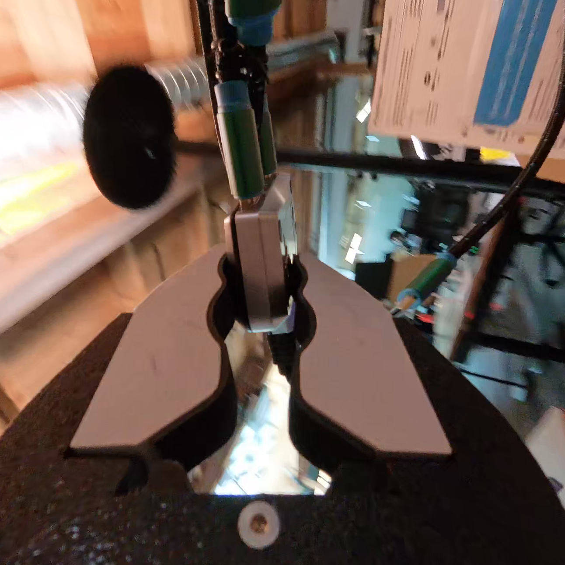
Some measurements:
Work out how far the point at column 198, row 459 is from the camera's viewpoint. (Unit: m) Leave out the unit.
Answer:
0.072
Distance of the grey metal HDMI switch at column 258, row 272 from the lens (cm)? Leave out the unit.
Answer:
11.1
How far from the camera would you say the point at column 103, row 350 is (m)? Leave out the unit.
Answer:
0.079
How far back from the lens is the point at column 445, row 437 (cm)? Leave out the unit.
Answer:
6.6
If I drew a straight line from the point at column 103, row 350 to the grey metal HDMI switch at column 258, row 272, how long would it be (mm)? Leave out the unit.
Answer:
50
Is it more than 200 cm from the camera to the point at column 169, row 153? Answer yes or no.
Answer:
no
